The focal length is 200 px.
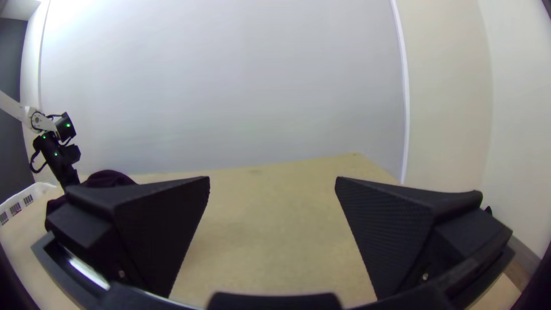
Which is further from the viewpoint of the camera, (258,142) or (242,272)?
(258,142)

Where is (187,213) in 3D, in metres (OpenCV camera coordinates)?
(-0.038, 0.036, 0.075)

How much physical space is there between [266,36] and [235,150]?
38.5 cm

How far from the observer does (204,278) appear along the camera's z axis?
185 millimetres

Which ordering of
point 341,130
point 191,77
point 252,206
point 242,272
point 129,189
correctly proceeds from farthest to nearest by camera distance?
point 341,130
point 191,77
point 252,206
point 242,272
point 129,189

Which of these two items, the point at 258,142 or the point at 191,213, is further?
the point at 258,142

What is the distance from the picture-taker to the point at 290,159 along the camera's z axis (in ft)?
2.154

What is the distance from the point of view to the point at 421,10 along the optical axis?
444 millimetres

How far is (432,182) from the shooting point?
21.16 inches

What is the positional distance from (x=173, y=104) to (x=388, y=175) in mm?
670

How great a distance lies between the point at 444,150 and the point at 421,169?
0.148 meters

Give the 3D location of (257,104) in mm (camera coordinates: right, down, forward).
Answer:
(-57, -85, 617)

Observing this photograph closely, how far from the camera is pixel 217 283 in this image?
0.584ft

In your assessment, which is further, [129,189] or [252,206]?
[252,206]

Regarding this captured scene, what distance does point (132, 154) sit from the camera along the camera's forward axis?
0.627m

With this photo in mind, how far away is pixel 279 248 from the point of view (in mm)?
240

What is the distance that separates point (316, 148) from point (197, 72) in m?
0.470

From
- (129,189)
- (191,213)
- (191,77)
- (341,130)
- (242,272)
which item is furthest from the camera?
(341,130)

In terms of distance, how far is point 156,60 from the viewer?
56.5cm

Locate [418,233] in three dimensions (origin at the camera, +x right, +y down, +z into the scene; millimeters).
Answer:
(43, 31, 42)

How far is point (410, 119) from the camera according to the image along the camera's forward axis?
64.2 centimetres

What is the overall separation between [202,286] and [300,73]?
1.953ft

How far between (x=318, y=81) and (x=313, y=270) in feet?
1.780
